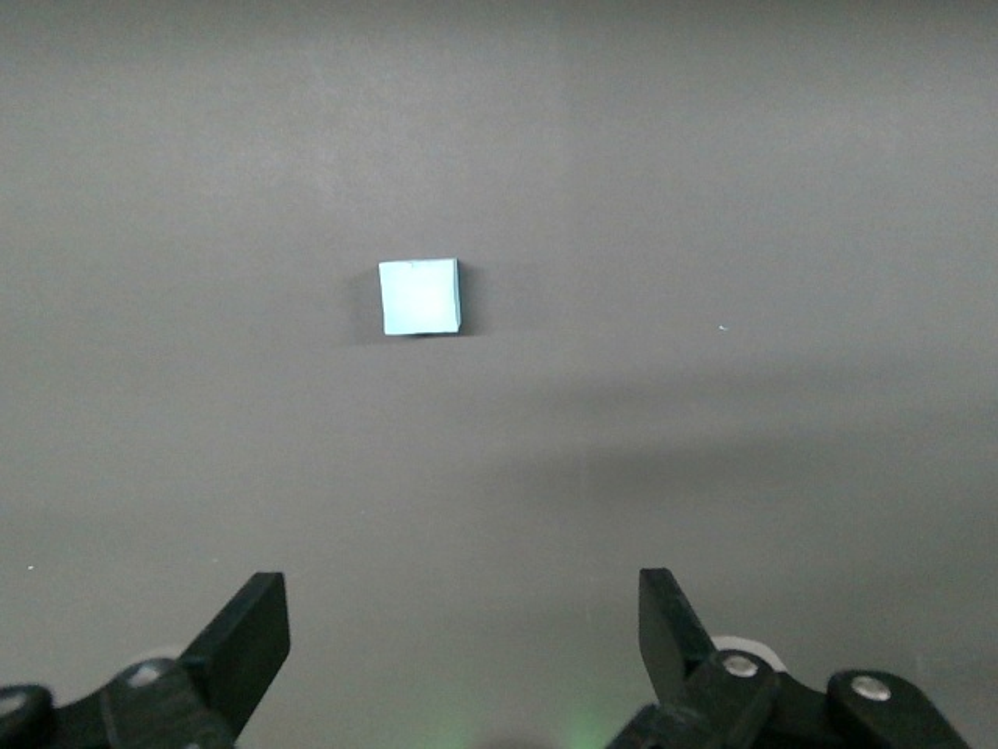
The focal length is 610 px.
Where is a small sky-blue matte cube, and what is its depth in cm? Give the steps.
Pixel: (421, 300)
Endpoints: (382, 299), (457, 294)
Apparent span = √((457 − 382)² + (299 − 294)²) = 75 px
True span ≈ 6.2 cm
Depth = focal length × true span / apparent span = 610 × 6.2 / 75 = 50.4 cm
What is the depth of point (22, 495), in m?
0.589
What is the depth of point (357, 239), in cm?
54.0
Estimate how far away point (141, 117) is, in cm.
51.4
